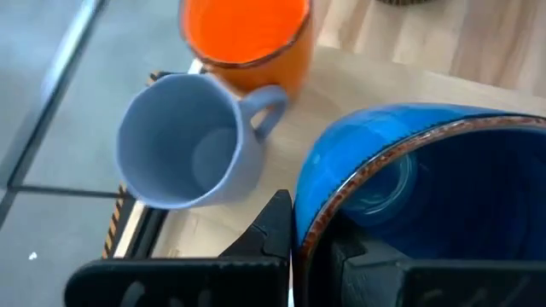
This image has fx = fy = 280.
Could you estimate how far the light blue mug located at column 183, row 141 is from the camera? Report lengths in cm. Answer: 24.4
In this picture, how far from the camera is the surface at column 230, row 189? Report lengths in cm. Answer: 18.6
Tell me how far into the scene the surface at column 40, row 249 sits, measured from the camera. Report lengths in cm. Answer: 129.5
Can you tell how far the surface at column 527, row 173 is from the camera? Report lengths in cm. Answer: 9.7
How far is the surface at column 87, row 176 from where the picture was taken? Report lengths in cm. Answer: 132.8
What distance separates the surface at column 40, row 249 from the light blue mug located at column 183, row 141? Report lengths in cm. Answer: 154.1
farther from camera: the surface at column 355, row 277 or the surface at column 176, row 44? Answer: surface at column 176, row 44
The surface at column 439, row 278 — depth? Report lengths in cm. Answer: 3.6
